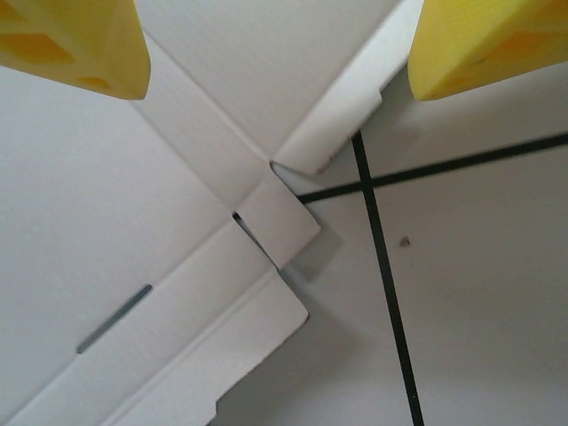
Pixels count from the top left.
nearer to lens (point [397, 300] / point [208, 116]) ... point [397, 300]
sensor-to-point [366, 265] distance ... 13 cm
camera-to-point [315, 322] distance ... 14 cm
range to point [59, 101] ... 19 cm
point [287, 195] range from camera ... 14 cm
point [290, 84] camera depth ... 14 cm
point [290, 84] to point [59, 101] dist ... 13 cm
